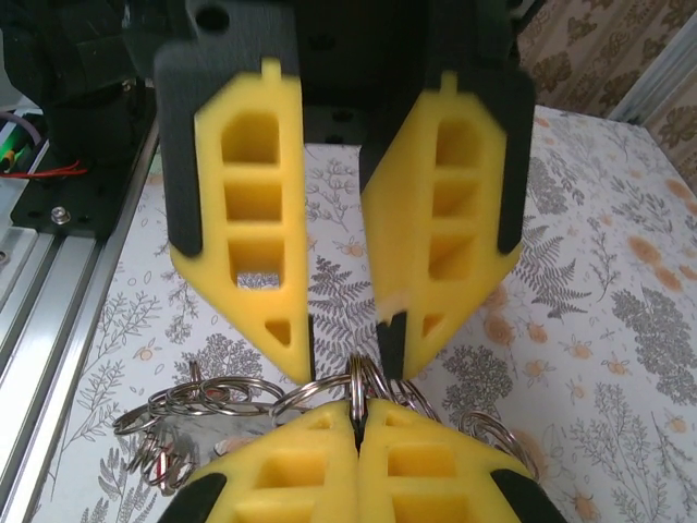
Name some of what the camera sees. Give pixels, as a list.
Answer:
- silvery metal keyring (358, 390)

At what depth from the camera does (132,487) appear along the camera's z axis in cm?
24.6

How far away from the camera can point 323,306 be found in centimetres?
35.0

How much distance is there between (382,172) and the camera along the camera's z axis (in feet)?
0.380

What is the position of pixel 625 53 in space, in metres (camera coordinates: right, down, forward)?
(0.440, -0.333, 0.675)

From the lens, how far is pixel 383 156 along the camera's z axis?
11.5cm

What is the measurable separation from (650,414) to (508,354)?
133 millimetres

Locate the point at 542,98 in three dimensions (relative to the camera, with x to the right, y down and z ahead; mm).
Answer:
(333, -283, 735)

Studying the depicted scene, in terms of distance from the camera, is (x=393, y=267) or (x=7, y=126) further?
(x=7, y=126)

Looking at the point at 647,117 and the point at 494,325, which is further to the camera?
the point at 647,117

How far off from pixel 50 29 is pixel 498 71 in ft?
0.993

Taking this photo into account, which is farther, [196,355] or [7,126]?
[7,126]

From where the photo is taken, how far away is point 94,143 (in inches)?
13.85

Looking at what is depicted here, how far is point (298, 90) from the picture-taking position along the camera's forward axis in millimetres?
81

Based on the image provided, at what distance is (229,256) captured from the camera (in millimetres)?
83

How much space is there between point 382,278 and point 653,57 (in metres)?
0.818

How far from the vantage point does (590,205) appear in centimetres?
52.4

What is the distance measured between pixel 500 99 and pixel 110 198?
0.353 m
